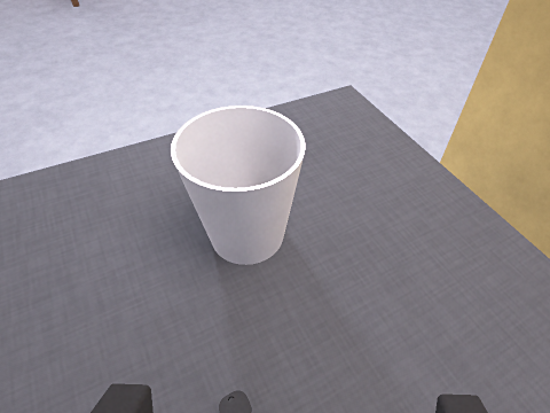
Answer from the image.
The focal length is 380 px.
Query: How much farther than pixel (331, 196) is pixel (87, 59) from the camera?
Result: about 144.0 centimeters
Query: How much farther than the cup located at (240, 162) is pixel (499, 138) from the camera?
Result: about 31.8 centimeters
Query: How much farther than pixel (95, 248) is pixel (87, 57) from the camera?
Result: about 148.4 centimeters
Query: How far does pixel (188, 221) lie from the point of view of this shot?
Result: about 34.7 centimeters
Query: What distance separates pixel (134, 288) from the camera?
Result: about 30.4 centimeters
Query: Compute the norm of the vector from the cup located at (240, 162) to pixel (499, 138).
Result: about 53.5 centimeters
